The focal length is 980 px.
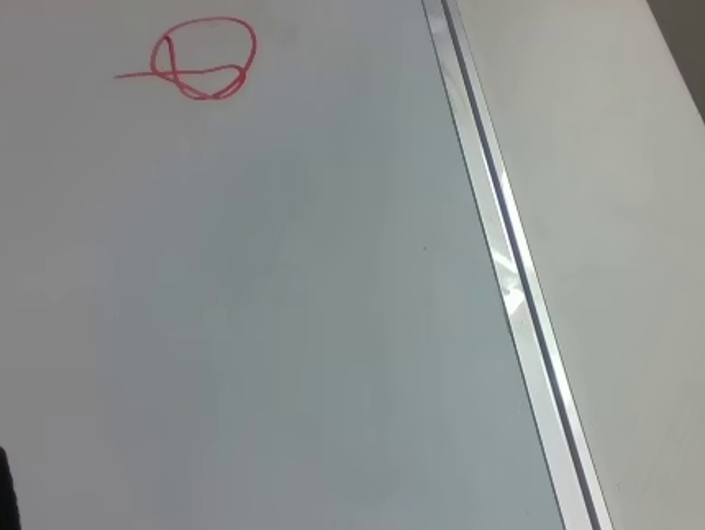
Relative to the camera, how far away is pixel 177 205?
0.458 metres

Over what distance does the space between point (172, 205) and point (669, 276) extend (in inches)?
8.84

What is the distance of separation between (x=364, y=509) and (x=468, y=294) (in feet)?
0.350

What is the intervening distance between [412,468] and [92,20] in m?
0.310

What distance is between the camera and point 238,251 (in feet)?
1.443

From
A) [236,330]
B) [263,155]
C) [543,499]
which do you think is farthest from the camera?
[263,155]

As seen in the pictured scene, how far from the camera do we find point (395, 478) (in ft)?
1.214

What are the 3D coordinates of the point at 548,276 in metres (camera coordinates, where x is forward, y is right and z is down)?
(0.425, 0.085, 0.005)

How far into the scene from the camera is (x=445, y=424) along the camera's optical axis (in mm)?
383

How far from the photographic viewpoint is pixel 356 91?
0.500m

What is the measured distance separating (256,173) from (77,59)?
0.410ft

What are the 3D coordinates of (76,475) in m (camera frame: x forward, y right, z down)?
(0.377, -0.103, 0.079)

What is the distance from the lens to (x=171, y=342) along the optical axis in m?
0.412

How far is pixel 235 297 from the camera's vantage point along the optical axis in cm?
42.4

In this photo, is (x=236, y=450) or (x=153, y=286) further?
(x=153, y=286)

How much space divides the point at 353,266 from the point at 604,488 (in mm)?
142

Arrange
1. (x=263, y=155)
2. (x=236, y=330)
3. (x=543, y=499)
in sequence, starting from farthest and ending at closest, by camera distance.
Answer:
(x=263, y=155) → (x=236, y=330) → (x=543, y=499)

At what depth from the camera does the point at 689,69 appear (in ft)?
3.073

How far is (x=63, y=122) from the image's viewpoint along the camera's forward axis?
1.619 feet

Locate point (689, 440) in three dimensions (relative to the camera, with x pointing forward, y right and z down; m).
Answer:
(0.374, 0.130, 0.067)

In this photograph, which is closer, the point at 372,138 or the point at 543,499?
the point at 543,499

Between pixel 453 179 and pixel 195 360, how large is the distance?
0.482ft
